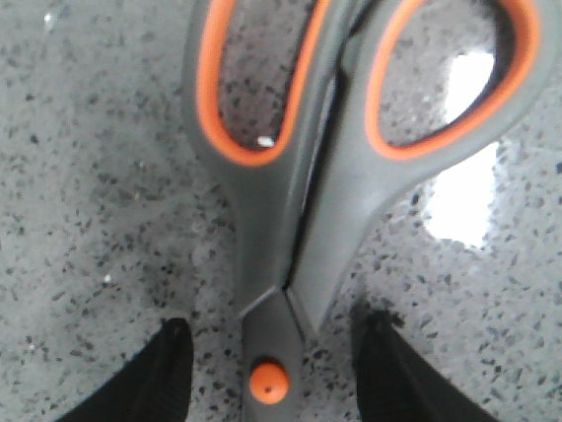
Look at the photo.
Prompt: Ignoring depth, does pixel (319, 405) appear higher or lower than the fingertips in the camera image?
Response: In the camera image, pixel (319, 405) appears lower than the fingertips.

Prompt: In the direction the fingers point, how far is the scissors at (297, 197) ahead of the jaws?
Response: 0.014 m in the pointing direction.

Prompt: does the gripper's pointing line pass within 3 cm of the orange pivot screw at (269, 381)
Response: Yes

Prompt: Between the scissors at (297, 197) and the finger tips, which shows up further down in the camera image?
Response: The finger tips are further down in the camera image.

